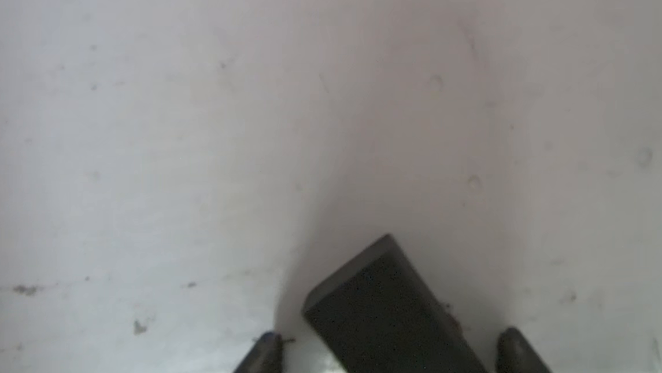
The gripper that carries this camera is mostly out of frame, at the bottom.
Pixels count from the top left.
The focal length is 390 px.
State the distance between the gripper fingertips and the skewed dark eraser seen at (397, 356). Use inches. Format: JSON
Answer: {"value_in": 0.4}
